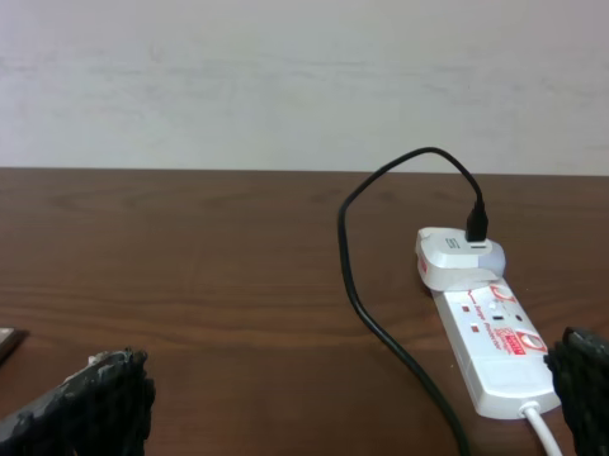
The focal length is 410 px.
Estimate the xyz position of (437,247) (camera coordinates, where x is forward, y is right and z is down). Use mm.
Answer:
(342, 113, 17)

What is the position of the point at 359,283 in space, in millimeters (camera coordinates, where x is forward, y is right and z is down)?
(379, 52, 51)

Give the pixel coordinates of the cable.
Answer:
(360, 312)

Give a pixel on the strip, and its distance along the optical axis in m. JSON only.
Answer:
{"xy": [497, 346], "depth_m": 0.278}

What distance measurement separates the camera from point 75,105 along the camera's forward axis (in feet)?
1.937

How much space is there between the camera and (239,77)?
562mm

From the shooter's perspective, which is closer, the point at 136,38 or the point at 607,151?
the point at 136,38

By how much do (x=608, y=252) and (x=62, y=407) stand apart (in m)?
0.513

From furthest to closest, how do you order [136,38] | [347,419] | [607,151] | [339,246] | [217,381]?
[607,151]
[136,38]
[339,246]
[217,381]
[347,419]

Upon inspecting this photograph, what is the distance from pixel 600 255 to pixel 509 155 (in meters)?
0.226

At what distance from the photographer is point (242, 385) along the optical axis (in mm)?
287

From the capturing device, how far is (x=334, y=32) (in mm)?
528

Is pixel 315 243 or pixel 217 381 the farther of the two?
pixel 315 243

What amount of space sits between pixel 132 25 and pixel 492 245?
50.5cm

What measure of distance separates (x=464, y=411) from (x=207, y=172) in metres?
0.468

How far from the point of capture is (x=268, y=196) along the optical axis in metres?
0.535

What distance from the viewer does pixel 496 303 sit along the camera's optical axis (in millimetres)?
315

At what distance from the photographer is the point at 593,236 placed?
45.6cm

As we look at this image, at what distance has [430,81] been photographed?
552 mm
